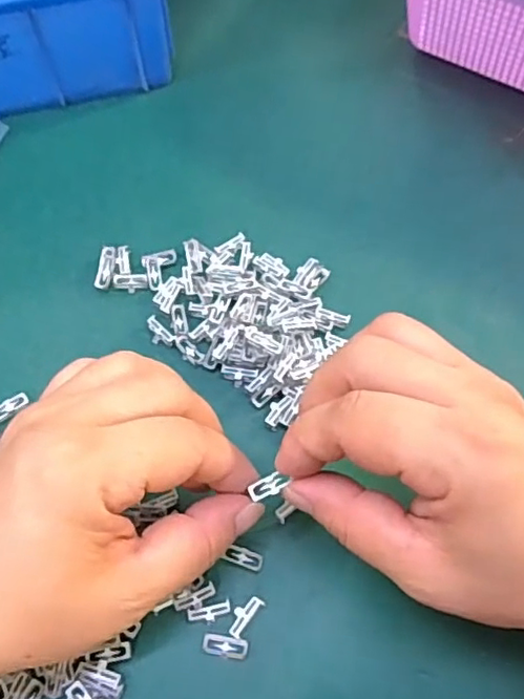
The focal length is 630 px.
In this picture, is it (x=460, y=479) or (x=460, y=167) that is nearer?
(x=460, y=479)

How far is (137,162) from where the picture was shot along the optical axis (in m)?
0.345

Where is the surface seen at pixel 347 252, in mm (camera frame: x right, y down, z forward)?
(42, -48, 314)

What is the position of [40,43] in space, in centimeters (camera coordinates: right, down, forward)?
(-11.3, -15.6, 32.9)

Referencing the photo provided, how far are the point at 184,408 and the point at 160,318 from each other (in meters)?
0.094

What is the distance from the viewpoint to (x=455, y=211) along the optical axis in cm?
32.6

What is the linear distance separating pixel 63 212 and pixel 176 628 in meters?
0.211

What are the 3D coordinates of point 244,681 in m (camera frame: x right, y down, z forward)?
(-0.007, 0.122, 0.228)

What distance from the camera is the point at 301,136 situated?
0.350 meters

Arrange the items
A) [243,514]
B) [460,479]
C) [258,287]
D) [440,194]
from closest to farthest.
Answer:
1. [460,479]
2. [243,514]
3. [258,287]
4. [440,194]

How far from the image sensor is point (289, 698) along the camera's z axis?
0.741 feet

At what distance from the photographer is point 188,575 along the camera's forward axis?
0.653ft

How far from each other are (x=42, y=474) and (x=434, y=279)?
0.207 meters

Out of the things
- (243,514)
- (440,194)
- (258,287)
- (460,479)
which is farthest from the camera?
(440,194)

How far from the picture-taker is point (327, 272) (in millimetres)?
308

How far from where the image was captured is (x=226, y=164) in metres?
0.342

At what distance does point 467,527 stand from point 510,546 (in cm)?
1.2

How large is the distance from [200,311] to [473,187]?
0.519 ft

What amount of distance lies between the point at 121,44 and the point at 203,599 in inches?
10.99

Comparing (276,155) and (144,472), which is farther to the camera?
(276,155)

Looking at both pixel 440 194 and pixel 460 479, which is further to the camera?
pixel 440 194

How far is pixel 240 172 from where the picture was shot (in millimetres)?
339

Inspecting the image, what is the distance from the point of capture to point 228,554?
9.70 inches
